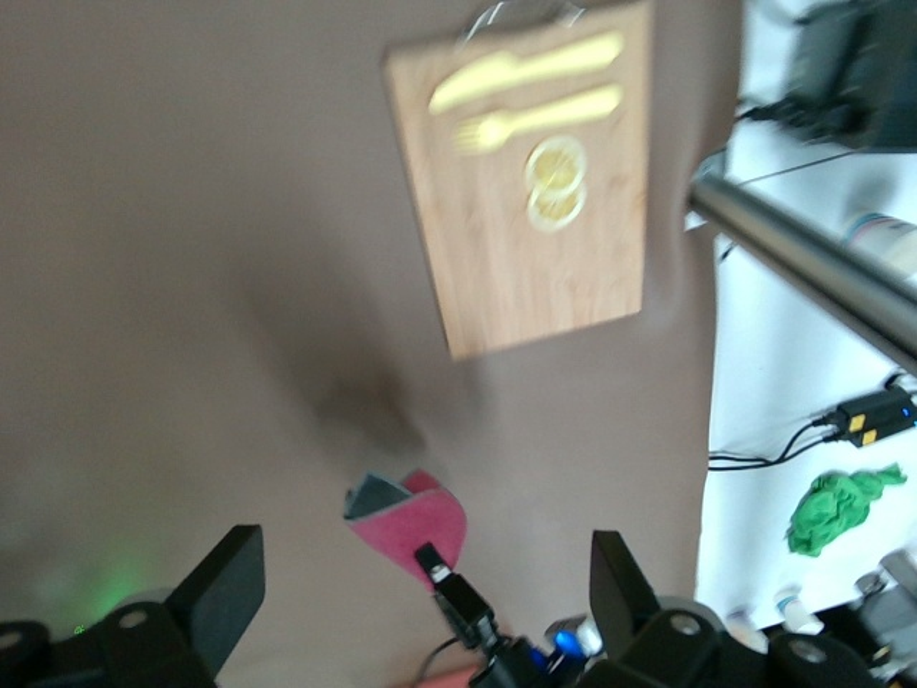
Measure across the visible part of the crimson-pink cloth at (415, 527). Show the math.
Actual size ≈ 8.9 cm
Endpoints: (387, 557), (448, 492)
Apparent size = √((448 − 387)² + (557 − 492)²) = 89 px
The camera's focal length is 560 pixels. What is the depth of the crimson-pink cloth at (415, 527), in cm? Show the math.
Depth = focal length × actual size / apparent size = 560 × 8.9 / 89 = 56.0 cm
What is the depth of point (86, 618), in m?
0.821
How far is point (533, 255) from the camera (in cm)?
61.0
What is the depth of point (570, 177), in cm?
56.4
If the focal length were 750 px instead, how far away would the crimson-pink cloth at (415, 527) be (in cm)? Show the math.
Depth = focal length × actual size / apparent size = 750 × 8.9 / 89 = 75.0 cm
